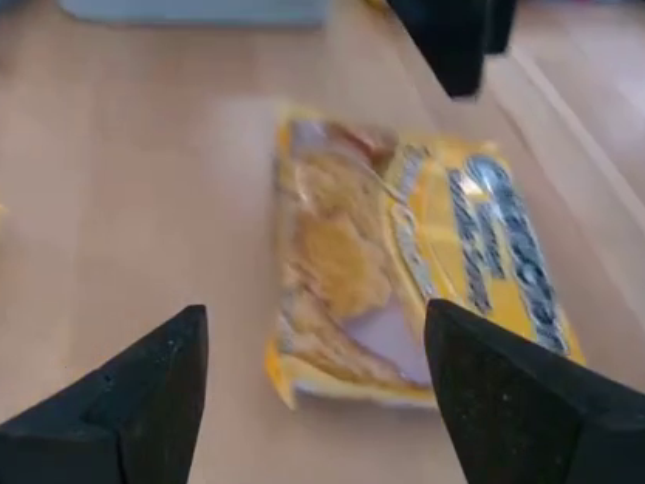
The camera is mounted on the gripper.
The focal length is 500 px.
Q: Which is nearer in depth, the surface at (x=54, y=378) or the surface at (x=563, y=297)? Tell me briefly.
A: It's the surface at (x=54, y=378).
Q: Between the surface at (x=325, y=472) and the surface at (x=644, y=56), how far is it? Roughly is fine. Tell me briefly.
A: 377mm
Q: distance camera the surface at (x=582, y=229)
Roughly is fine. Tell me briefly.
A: Its depth is about 261mm.
